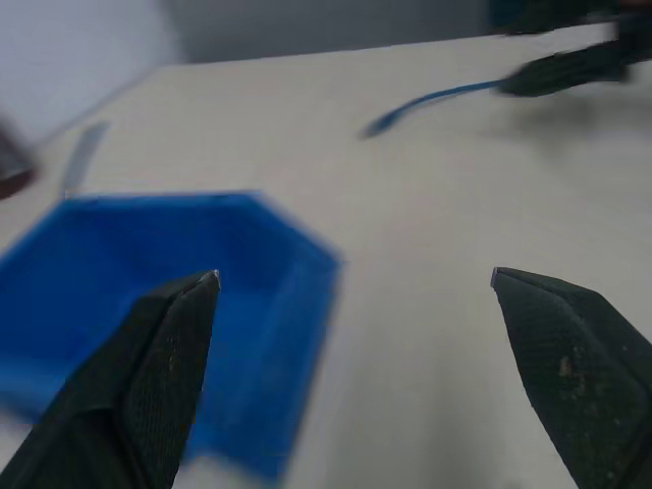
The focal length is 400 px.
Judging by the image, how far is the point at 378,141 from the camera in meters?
0.431

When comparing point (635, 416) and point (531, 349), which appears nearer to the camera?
point (635, 416)

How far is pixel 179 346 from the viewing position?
0.075 m

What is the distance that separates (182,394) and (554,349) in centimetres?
7.0

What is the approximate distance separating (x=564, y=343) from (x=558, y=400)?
11 mm

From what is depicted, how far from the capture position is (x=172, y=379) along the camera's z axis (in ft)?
0.233

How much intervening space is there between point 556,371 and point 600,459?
1.6 cm

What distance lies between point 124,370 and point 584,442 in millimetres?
75

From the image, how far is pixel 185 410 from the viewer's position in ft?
0.254

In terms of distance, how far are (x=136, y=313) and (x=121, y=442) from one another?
22 millimetres

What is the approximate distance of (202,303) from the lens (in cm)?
8.8

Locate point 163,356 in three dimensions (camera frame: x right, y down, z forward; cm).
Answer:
(-2.8, 1.9, 6.8)

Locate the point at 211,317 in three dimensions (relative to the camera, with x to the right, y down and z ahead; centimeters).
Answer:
(-2.7, 1.7, 9.5)

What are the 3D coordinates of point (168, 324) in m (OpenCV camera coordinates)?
(-0.027, 0.014, 0.070)

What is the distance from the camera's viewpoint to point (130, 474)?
0.061 metres

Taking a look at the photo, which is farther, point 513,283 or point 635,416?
point 513,283

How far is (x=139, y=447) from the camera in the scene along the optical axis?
0.197 feet

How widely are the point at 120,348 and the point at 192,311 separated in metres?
0.019

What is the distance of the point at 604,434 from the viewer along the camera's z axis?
62 mm

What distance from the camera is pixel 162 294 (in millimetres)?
77
